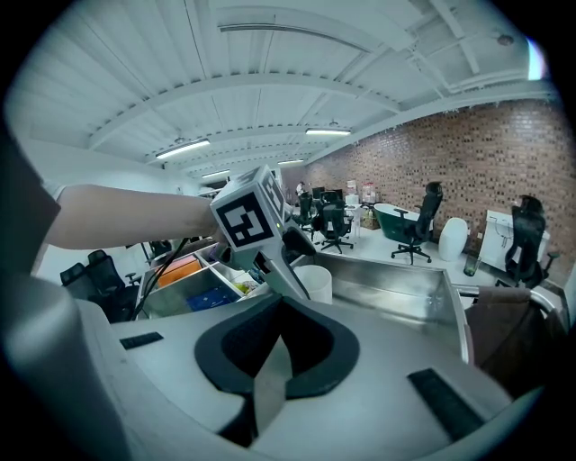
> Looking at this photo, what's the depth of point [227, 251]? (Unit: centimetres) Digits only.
21.2
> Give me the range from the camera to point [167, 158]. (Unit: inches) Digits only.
113.7
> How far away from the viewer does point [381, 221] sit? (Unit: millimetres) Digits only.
2566
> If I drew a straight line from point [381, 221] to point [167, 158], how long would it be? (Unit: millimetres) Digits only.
5751
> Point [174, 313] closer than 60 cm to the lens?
Yes.
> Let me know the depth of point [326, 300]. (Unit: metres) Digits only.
0.220
